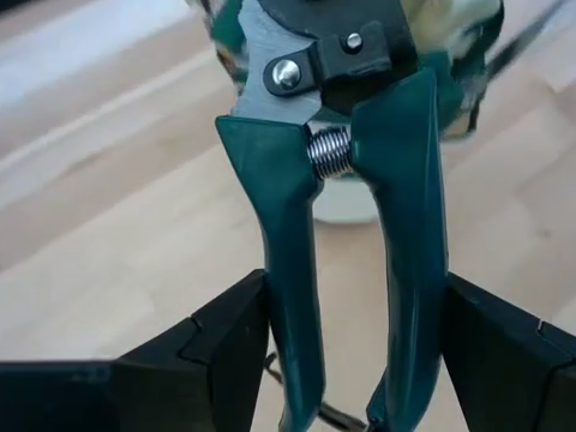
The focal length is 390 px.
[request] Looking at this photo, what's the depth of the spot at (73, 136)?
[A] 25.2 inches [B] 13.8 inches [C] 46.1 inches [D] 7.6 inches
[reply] B
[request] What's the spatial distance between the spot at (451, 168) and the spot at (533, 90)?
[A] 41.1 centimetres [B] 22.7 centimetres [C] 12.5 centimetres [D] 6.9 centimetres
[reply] C
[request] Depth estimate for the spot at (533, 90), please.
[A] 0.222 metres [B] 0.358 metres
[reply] B
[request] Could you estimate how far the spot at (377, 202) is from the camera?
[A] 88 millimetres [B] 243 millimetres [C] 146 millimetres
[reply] A
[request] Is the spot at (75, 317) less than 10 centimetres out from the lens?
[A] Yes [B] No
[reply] B
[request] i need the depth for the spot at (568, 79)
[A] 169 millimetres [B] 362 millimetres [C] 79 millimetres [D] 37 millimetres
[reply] B
